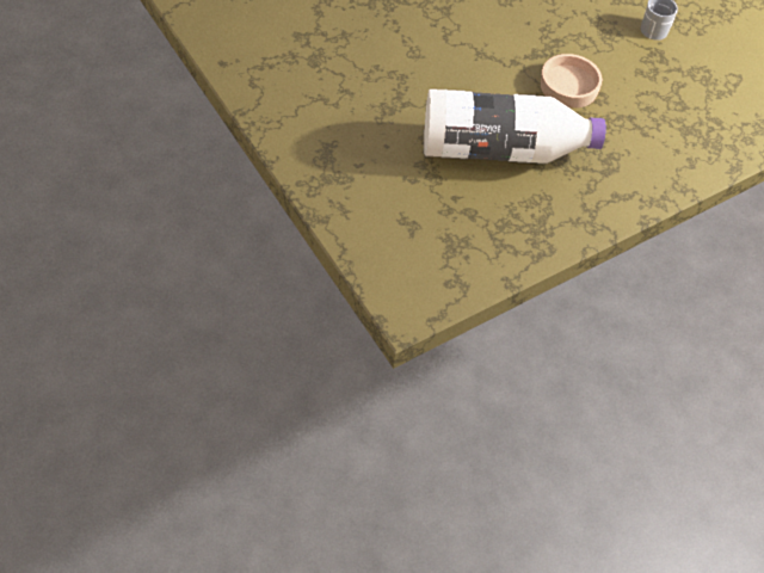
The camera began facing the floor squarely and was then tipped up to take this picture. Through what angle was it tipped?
~34°
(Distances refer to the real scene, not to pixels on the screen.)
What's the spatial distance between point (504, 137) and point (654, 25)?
~10.7 inches
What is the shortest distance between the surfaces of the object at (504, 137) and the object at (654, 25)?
~7.1 inches
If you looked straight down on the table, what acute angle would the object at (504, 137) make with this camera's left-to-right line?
~1°
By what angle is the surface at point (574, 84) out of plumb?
~90°
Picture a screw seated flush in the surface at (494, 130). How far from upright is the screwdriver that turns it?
~49°
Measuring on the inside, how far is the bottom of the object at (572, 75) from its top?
~0.5 inches
